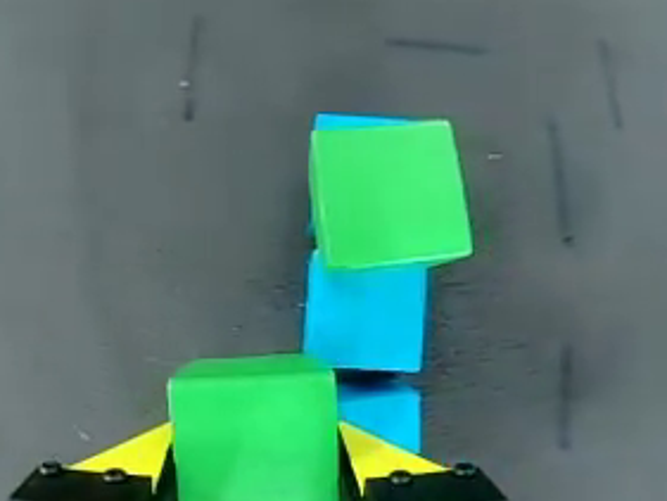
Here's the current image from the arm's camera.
From the lens, the blue cubes at pixel <369, 316> is about 4.9 inches away.
distance from the blue cubes at pixel <369, 316> to the green cube at pixel <255, 414> is roughly 1.9 inches
The distance between the lens and the surface at <335, 103> is 6.4 inches.
The vector from the surface at <119, 319> to the surface at <89, 58> has a length of 3.9 inches.
The distance between the lens and the surface at <642, 316> is 6.2 inches.
